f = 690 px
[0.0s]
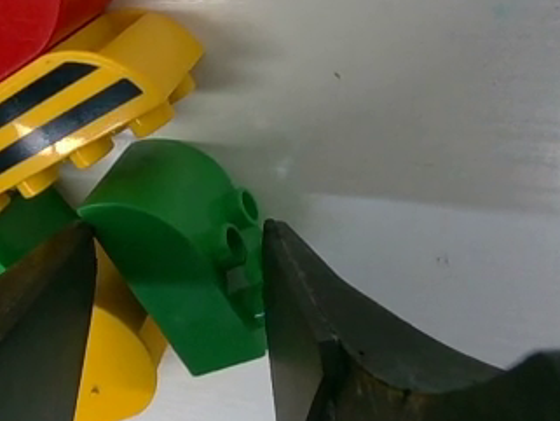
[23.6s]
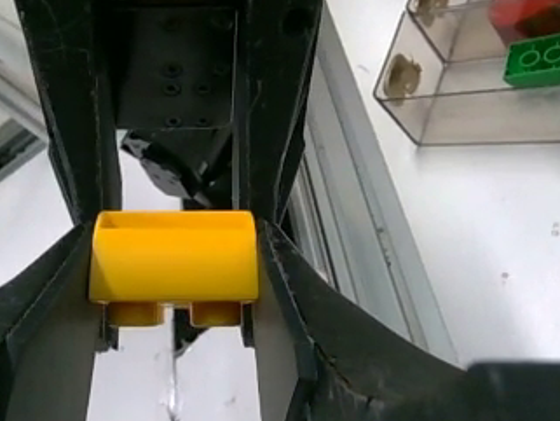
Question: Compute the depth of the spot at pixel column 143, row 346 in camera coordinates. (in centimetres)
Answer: 59.0

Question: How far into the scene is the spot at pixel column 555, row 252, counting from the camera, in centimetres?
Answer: 42.3

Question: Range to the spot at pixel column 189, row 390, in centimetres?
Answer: 53.2

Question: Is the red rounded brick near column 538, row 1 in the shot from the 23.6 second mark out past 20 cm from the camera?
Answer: yes

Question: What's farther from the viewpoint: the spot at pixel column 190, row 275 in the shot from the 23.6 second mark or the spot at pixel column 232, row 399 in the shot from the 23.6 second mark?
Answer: spot at pixel column 232, row 399 in the shot from the 23.6 second mark

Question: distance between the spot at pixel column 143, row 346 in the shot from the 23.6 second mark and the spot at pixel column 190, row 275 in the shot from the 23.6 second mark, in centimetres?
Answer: 48.5

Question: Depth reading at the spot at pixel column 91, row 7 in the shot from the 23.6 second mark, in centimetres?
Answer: 15.7

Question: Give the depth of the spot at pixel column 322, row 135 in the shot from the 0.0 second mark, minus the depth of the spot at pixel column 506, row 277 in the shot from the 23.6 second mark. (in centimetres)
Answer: -27.7

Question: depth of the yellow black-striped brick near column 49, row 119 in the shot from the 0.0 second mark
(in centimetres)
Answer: 12.8

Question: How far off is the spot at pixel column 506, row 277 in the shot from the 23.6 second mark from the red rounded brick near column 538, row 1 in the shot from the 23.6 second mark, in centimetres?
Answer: 19.2

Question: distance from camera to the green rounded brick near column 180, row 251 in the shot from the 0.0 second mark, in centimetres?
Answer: 14.0

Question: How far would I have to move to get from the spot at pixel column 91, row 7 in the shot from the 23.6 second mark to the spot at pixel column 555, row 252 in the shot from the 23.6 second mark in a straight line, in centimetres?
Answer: 34.3

